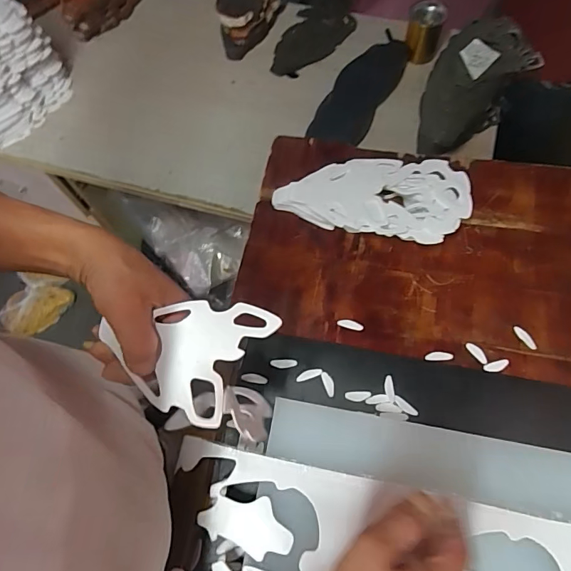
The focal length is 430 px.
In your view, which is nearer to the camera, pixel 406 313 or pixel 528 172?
pixel 406 313

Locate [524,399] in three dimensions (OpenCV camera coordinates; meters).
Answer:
(0.278, 0.132, 0.494)

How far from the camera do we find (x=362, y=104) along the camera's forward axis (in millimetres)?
816

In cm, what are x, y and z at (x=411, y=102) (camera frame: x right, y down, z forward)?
(25.5, -37.0, 84.8)

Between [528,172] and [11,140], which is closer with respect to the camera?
[528,172]

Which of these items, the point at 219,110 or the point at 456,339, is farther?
the point at 219,110

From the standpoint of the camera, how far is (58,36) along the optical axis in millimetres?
965

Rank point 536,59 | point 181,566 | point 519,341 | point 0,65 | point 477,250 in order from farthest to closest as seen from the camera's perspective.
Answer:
point 0,65, point 536,59, point 477,250, point 519,341, point 181,566

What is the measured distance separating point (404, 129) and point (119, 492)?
0.783 meters

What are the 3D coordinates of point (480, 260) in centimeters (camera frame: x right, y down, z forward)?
(26.1, -3.4, 56.4)

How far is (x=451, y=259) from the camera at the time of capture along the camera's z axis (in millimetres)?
566

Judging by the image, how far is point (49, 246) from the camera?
36.6 centimetres

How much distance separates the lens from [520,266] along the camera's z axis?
0.555 m

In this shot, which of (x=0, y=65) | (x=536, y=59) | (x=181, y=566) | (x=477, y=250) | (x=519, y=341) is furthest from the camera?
(x=0, y=65)

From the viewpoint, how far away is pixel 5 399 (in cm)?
25.3

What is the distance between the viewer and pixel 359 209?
22.05 inches

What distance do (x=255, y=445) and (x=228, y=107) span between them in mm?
696

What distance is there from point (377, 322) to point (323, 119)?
1.565 ft

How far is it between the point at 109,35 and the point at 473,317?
102.4 centimetres

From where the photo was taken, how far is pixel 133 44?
0.987 meters

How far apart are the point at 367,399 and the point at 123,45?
97.2 cm

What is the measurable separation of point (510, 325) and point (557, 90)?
3.760 feet

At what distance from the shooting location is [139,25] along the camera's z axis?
39.20 inches
